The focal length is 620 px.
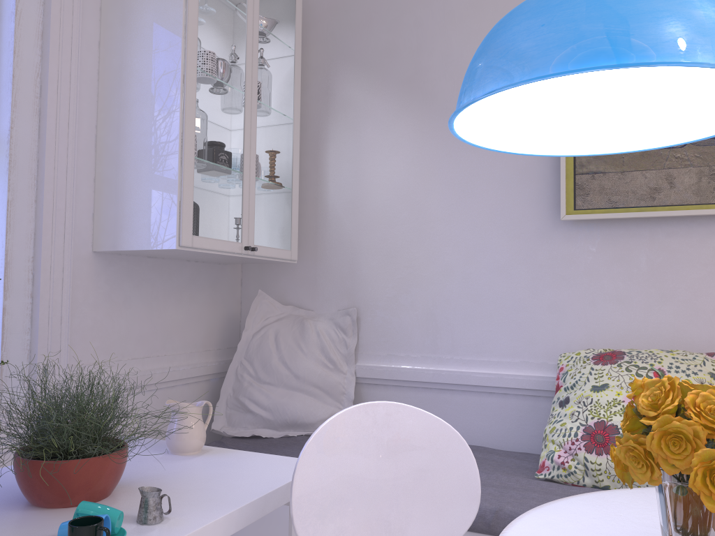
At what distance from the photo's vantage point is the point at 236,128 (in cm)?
241

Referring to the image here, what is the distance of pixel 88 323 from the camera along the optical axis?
2.23 m

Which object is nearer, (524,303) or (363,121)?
(524,303)

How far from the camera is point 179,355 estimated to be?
2.67 metres

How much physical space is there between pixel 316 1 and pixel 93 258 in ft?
5.45

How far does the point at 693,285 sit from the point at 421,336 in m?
1.08

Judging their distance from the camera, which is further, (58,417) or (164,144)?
(164,144)

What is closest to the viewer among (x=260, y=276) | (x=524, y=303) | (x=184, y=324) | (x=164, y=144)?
(x=164, y=144)

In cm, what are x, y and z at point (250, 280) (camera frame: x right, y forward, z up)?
(-53, 309, -6)

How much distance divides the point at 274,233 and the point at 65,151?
2.86ft

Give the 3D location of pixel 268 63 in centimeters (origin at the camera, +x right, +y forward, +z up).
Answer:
(-38, 262, 86)

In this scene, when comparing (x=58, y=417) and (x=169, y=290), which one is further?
(x=169, y=290)

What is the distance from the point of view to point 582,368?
2206 millimetres

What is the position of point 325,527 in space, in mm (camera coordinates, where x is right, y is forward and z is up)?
(-66, 1288, -541)

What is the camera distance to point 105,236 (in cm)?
223

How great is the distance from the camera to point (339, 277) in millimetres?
2891

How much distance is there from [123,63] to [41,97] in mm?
311

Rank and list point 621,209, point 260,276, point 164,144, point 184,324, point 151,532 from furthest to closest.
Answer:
1. point 260,276
2. point 184,324
3. point 621,209
4. point 164,144
5. point 151,532

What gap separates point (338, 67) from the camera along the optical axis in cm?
295

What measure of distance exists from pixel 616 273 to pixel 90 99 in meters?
2.09

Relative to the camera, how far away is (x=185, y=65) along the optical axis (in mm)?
2136

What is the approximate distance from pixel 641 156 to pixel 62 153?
2.10 meters

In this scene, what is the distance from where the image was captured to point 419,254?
108 inches
